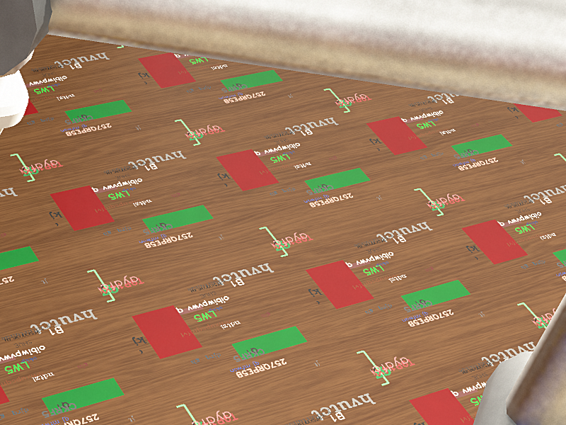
What's the distance to the surface at (88,100) from the camera position?
1: 7.1 metres 2: 4.4 metres 3: 2.8 metres 4: 11.3 metres
Answer: 3
camera-to-surface at (507,290) minus camera-to-surface at (325,64)?
1: 1.6 metres 2: 2.8 metres 3: 0.5 metres 4: 0.9 metres
Answer: 1
Tell me how far into the scene the surface at (451,344) sits, measured from the camera.
1: 4.6 metres 2: 2.5 metres
Answer: 2
